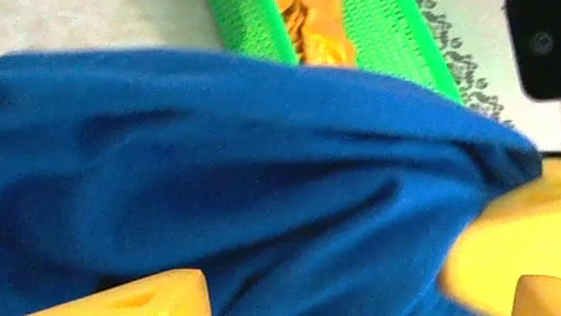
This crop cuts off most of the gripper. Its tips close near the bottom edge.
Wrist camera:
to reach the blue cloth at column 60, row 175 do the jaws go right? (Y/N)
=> N.
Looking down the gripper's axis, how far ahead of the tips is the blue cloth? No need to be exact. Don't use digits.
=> One inch.
